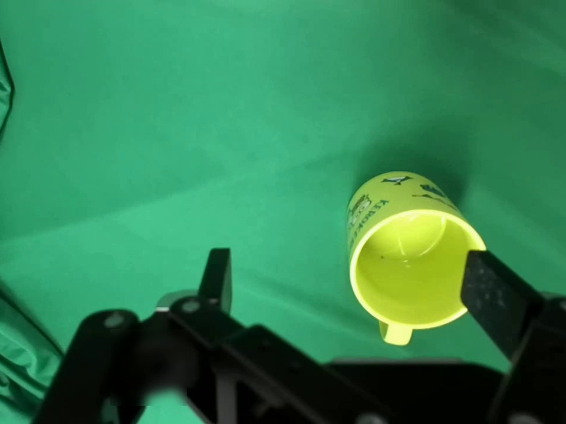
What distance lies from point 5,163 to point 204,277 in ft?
1.147

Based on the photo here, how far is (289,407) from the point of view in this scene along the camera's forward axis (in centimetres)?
7.6

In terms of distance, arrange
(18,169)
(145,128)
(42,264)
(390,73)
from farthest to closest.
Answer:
(42,264) > (18,169) > (145,128) > (390,73)

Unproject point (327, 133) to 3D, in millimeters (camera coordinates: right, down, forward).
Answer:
(36, -63, 350)

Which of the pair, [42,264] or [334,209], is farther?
[42,264]

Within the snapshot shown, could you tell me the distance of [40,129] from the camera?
0.373 m

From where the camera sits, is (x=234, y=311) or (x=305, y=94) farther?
(x=234, y=311)

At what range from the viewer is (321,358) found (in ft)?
1.402

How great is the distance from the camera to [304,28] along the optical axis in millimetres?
325

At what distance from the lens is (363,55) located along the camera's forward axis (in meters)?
0.327

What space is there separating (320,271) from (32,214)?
27.6 cm

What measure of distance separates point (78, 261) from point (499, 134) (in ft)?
1.275

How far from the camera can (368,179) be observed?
1.181ft

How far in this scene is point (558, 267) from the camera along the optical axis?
370mm

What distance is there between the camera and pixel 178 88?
0.349 meters

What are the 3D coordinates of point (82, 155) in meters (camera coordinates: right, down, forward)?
(-0.177, -0.050, 0.377)

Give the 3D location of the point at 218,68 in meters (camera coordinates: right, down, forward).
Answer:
(-0.051, -0.113, 0.341)

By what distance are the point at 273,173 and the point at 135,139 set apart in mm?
121

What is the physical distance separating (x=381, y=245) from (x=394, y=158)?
2.93 inches

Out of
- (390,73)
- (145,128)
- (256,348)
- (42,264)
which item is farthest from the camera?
(42,264)

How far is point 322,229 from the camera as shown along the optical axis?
14.93 inches

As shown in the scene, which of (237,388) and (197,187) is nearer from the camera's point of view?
(237,388)
